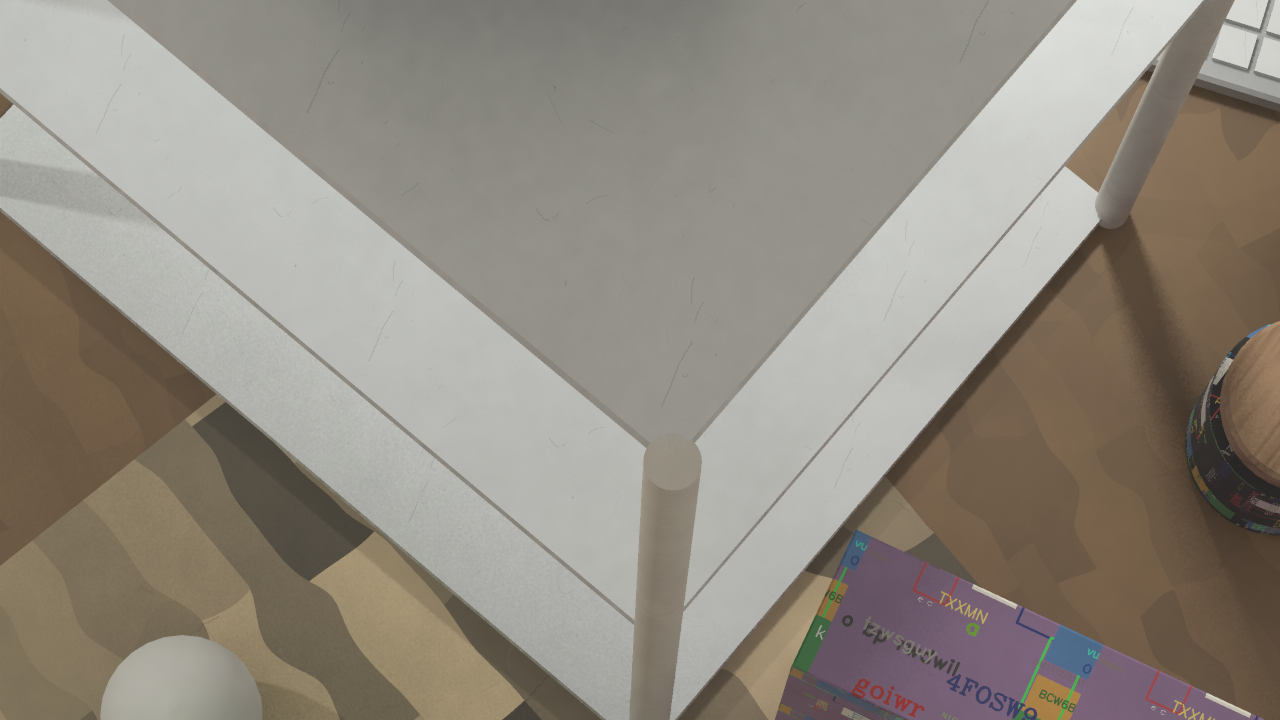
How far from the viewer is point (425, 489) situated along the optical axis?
1.70 m

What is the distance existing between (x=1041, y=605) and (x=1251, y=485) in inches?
4.57

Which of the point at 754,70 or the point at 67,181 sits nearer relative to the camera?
the point at 754,70

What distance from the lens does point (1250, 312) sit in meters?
1.73

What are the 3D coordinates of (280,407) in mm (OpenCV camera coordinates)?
(-154, 20, 1708)

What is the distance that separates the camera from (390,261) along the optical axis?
1410mm

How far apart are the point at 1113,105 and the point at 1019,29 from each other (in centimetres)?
32.0

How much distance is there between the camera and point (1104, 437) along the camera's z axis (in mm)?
1721

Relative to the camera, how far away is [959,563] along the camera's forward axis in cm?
170.7

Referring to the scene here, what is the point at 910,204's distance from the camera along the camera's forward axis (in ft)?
4.65

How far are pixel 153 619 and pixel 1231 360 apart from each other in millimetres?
466

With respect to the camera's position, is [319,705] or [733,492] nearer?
[733,492]

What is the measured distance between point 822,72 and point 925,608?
0.35 metres

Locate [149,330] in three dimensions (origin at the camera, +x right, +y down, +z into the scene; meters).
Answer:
(-0.210, -0.013, 1.715)

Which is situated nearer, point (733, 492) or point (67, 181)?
point (733, 492)

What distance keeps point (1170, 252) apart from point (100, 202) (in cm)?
46.4

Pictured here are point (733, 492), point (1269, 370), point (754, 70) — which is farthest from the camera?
point (1269, 370)

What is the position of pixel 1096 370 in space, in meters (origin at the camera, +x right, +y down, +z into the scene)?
(0.197, 0.005, 1.727)

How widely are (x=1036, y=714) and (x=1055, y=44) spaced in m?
0.24

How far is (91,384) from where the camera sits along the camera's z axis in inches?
67.77

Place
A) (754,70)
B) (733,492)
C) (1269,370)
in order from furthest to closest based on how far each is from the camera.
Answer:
(1269,370), (733,492), (754,70)

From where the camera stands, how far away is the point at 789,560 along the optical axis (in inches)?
66.76

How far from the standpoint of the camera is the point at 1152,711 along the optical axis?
4.630ft
